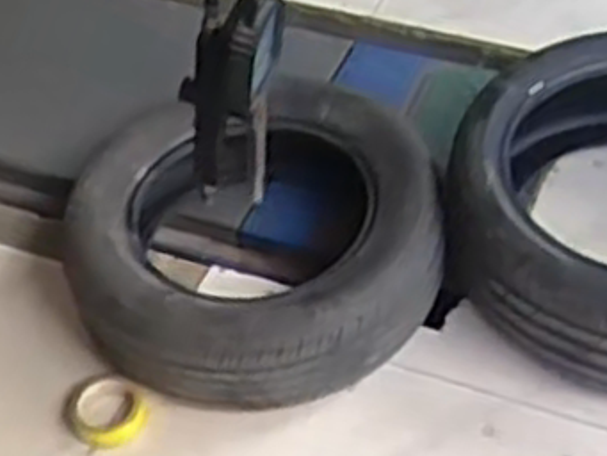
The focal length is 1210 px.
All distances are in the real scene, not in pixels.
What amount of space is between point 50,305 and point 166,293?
0.919 ft

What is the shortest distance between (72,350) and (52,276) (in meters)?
0.132

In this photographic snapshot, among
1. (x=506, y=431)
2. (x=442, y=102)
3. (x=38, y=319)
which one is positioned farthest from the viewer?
(x=442, y=102)

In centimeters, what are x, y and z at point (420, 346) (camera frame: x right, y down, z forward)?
(17.5, 17.6, 180.1)

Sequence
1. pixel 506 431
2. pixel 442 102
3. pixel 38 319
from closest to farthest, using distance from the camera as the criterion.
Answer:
pixel 506 431
pixel 38 319
pixel 442 102

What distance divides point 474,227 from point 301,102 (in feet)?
1.242

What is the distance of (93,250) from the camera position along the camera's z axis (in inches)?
68.61

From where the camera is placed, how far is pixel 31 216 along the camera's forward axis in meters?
2.121

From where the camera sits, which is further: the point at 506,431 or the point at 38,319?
the point at 38,319

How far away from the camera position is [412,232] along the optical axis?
5.955 ft

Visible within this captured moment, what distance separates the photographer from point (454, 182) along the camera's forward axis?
6.425 feet

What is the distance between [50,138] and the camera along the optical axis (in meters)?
2.568

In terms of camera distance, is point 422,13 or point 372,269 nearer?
point 372,269

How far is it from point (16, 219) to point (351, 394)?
0.711 m

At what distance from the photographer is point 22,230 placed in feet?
6.916

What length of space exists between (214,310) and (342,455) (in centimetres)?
27.1

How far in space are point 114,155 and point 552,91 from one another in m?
0.721

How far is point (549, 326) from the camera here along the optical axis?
1.690 m

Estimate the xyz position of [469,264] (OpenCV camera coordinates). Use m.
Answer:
(0.253, 0.056, 1.837)

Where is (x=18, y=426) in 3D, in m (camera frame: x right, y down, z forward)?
(-0.420, 0.293, 1.815)

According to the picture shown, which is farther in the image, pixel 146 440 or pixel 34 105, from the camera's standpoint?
pixel 34 105

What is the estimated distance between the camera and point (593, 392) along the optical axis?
173.1 cm

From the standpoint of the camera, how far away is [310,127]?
196.8 cm
